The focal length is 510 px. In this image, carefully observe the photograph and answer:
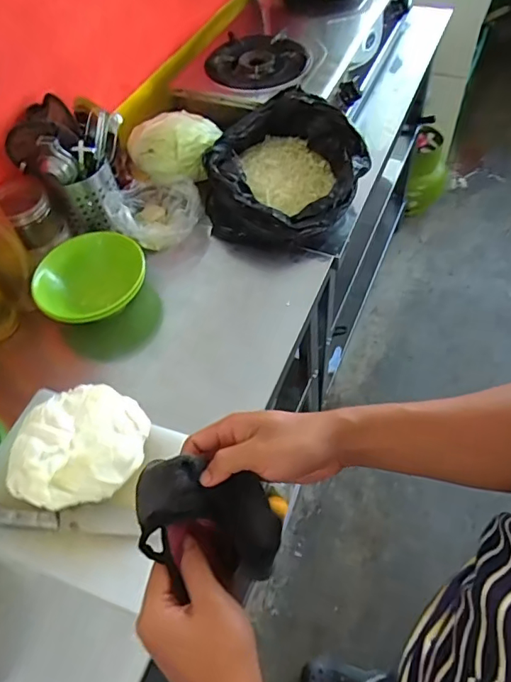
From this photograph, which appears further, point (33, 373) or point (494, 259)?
point (494, 259)

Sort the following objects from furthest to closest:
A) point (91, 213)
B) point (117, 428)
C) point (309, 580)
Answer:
1. point (309, 580)
2. point (91, 213)
3. point (117, 428)

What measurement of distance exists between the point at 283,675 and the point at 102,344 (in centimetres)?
92.5

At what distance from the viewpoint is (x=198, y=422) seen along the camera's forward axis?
2.639 feet

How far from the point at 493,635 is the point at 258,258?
0.650 metres

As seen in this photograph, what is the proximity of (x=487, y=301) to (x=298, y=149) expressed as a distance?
1.059m

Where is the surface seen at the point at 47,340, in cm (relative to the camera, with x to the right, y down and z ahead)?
(-35.3, -0.2, 88.0)

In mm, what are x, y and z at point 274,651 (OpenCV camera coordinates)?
(48, 736, 1250)

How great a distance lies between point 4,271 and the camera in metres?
0.779

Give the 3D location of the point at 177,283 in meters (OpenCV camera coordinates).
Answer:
(-0.139, -0.104, 0.908)

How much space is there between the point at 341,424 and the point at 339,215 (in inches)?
20.47

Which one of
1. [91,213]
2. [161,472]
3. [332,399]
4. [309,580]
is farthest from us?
[332,399]

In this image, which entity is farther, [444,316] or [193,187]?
[444,316]

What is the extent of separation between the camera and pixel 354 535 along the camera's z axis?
1.319 metres

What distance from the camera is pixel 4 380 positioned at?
872 millimetres

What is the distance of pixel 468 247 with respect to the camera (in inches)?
70.99

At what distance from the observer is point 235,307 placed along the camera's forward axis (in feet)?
2.663

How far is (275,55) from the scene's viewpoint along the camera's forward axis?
99.4 centimetres

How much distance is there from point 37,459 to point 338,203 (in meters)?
0.584

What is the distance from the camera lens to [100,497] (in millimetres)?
626

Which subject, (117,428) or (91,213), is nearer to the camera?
(117,428)

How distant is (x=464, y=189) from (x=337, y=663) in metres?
1.668

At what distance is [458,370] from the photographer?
1550 mm
